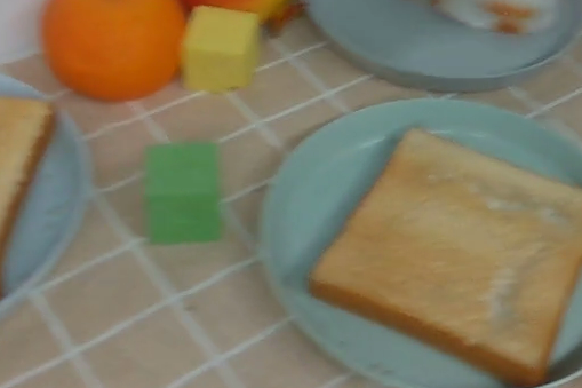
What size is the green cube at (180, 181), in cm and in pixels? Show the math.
Physical span ≈ 4.9 cm
Edges: (179, 143), (184, 241)
Span in pixels = √((184 − 179)² + (241 − 143)²) = 98 px
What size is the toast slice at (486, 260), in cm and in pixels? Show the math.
Physical span ≈ 11.3 cm
Edges: (357, 206), (571, 295)
Span in pixels = √((571 − 357)² + (295 − 206)²) = 232 px
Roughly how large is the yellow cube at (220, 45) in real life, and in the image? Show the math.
Physical span ≈ 4.8 cm
Edges: (215, 92), (225, 9)
Span in pixels = √((225 − 215)² + (92 − 9)²) = 84 px
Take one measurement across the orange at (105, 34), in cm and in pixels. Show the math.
Physical span ≈ 7.5 cm
Edges: (41, 34), (183, 34)
Span in pixels = 183 − 41 = 142 px
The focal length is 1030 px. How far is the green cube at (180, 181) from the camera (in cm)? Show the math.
Distance from the camera = focal length × physical span ÷ span in pixels = 1030 × 4.9 ÷ 98 = 51.5 cm
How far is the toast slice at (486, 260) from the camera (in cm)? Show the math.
Distance from the camera = focal length × physical span ÷ span in pixels = 1030 × 11.3 ÷ 232 = 50.2 cm
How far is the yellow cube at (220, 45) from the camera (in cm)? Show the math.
Distance from the camera = focal length × physical span ÷ span in pixels = 1030 × 4.8 ÷ 84 = 58.9 cm
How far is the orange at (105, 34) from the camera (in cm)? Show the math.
Distance from the camera = focal length × physical span ÷ span in pixels = 1030 × 7.5 ÷ 142 = 54.4 cm
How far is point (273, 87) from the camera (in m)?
0.617
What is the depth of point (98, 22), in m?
0.551
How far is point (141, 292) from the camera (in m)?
0.494
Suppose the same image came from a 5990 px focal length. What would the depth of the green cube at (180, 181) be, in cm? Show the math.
Distance from the camera = focal length × physical span ÷ span in pixels = 5990 × 4.9 ÷ 98 = 299.5 cm
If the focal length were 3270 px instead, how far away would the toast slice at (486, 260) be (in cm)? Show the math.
Distance from the camera = focal length × physical span ÷ span in pixels = 3270 × 11.3 ÷ 232 = 159.3 cm
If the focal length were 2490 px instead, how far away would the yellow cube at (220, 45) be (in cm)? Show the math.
Distance from the camera = focal length × physical span ÷ span in pixels = 2490 × 4.8 ÷ 84 = 142.3 cm
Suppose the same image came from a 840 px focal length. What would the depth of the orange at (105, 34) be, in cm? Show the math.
Distance from the camera = focal length × physical span ÷ span in pixels = 840 × 7.5 ÷ 142 = 44.4 cm
